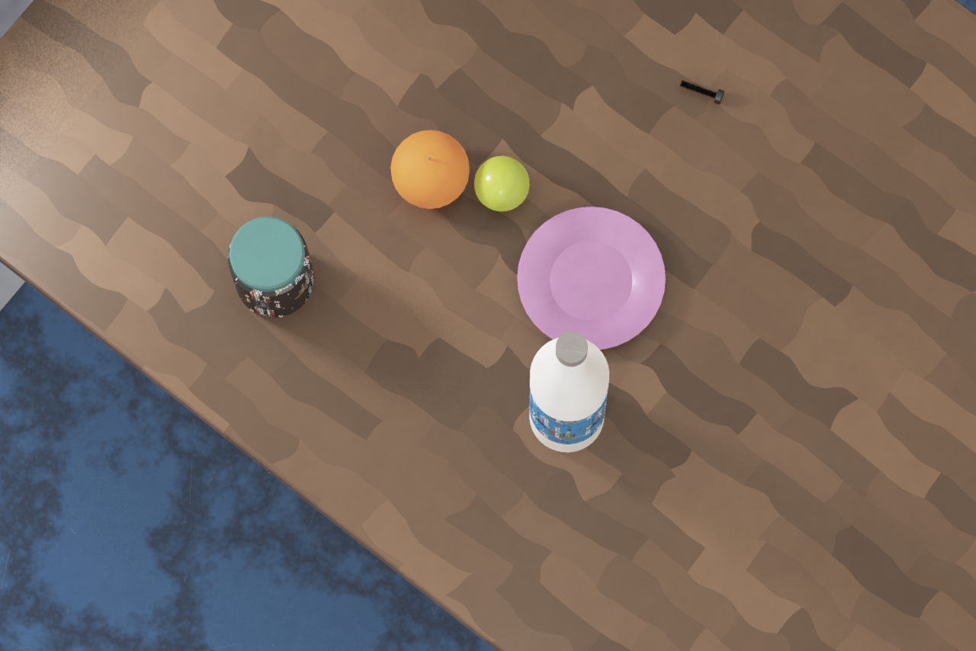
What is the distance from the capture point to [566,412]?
10.023 ft

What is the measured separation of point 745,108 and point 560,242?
9.53 inches

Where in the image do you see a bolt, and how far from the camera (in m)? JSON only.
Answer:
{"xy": [704, 91], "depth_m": 3.316}

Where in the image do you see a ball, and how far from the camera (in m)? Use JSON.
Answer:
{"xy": [502, 184], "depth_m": 3.246}

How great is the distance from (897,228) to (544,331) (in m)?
0.382

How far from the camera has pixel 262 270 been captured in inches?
124.72

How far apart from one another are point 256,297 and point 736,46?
1.887 feet

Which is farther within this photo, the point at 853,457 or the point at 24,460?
the point at 24,460

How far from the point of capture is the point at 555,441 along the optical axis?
10.481 ft

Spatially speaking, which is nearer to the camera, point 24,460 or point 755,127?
point 755,127

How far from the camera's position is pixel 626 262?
10.758 ft

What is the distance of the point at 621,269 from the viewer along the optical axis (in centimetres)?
327.7

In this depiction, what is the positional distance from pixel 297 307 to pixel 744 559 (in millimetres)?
520

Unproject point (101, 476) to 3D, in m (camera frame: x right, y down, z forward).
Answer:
(-0.492, 0.192, 4.065)

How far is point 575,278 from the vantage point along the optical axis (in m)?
3.275

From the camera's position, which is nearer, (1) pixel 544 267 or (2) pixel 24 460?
(1) pixel 544 267

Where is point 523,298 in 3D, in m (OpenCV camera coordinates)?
(0.036, -0.028, 3.260)

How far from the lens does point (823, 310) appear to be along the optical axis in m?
3.269

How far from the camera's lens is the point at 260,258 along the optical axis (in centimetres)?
317.1
